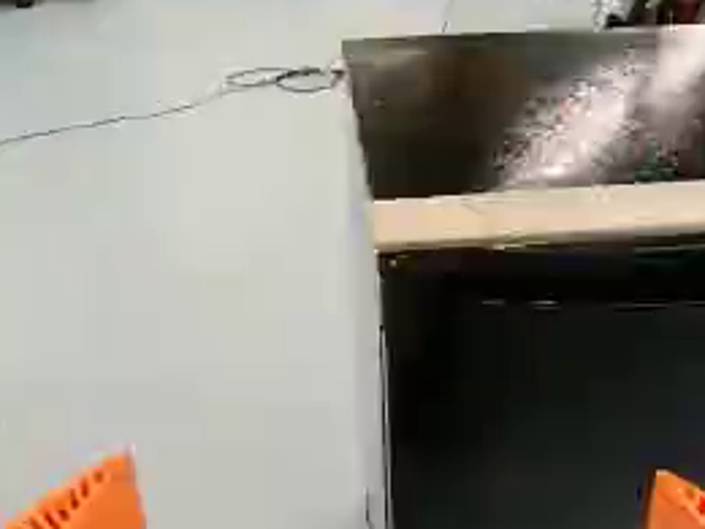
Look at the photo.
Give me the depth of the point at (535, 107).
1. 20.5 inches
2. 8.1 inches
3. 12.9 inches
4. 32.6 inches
1.
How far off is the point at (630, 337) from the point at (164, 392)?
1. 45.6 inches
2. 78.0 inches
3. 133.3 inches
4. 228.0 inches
1.
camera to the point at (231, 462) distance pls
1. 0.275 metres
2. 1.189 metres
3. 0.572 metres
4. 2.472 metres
2.
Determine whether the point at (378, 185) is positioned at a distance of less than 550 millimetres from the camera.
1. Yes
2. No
1.
